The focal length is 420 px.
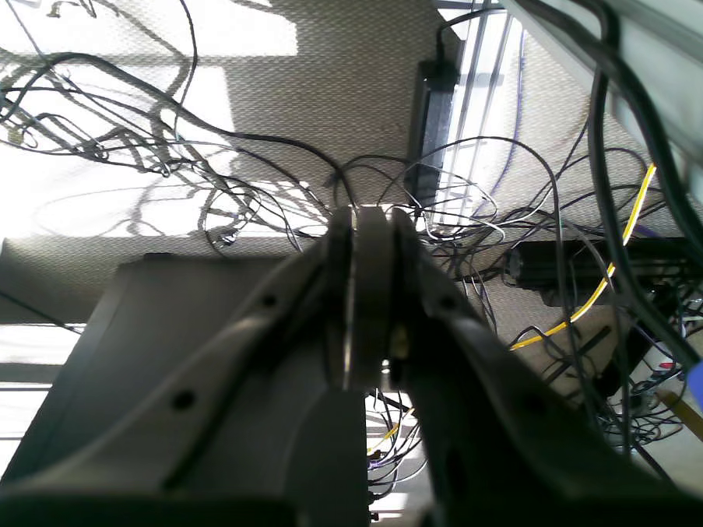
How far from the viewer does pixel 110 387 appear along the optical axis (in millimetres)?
638

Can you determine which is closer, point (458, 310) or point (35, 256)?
point (458, 310)

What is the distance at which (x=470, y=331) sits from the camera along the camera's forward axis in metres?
0.08

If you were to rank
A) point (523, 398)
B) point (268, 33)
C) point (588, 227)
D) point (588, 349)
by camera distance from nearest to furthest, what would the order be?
point (523, 398) → point (268, 33) → point (588, 227) → point (588, 349)

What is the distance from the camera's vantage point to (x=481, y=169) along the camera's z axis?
2.352 ft

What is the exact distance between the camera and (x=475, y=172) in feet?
2.36

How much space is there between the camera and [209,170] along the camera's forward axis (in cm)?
72.5

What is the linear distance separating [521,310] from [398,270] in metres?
0.96

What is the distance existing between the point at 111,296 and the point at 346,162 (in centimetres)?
49.8

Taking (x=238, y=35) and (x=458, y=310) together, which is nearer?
(x=458, y=310)

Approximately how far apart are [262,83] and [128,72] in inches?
7.58

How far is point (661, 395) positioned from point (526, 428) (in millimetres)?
1402

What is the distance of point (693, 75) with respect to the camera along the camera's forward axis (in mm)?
175

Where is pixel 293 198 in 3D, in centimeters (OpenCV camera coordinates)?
(-10.4, -11.5, 76.1)

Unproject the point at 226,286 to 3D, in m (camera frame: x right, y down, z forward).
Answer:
(-0.232, 0.042, 0.792)

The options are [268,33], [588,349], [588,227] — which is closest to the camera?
[268,33]

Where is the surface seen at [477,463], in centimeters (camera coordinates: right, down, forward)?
(2.0, 3.2, 6.7)

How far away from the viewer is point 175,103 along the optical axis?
65.1 centimetres

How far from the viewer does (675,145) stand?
186 mm

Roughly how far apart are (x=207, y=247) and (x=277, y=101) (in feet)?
1.12

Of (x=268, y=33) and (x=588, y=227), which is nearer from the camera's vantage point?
(x=268, y=33)

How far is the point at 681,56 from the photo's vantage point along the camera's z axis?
180 millimetres

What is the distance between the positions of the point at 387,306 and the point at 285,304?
0.02 meters
